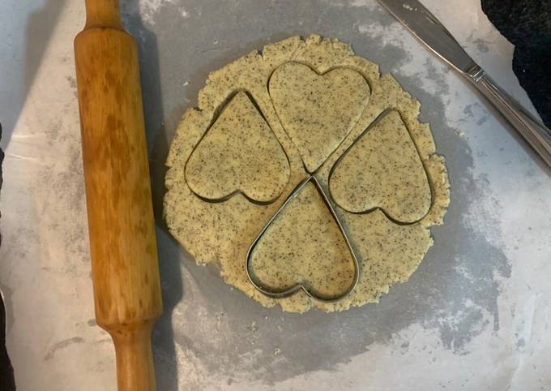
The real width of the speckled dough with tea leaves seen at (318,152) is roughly 17.6cm.
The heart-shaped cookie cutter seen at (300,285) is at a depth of 48.1cm.
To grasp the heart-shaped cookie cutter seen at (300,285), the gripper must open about 7.2cm.
